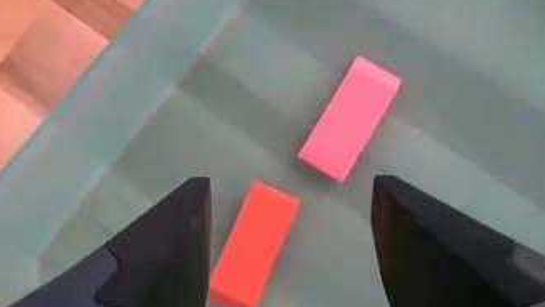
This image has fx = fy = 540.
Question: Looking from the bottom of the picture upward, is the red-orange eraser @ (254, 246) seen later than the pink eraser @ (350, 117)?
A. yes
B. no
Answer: B.

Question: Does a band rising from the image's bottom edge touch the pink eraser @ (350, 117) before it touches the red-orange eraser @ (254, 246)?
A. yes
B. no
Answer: B.

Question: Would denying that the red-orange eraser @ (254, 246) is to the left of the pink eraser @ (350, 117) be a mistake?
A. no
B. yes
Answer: B.

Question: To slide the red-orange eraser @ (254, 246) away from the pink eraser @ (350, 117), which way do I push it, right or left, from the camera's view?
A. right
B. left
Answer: B.

